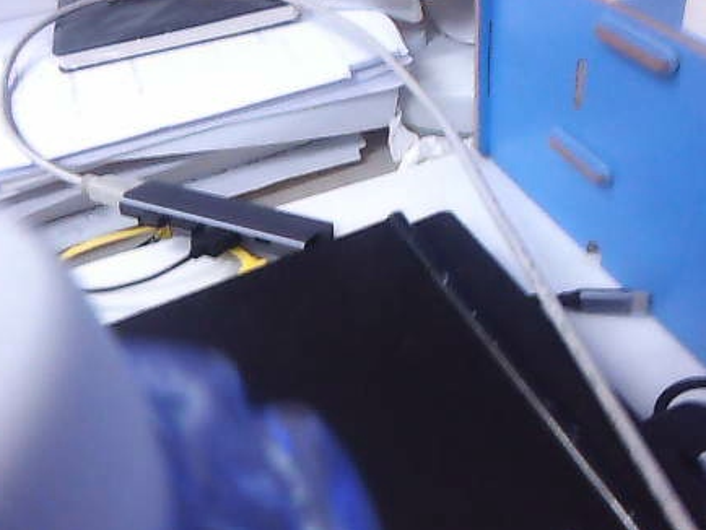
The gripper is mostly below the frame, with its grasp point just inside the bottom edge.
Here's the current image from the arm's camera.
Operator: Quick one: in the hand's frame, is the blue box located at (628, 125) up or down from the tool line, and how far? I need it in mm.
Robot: 35 mm down
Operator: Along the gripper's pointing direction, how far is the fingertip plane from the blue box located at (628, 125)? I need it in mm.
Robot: 216 mm
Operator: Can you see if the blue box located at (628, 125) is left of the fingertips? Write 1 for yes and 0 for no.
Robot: 0
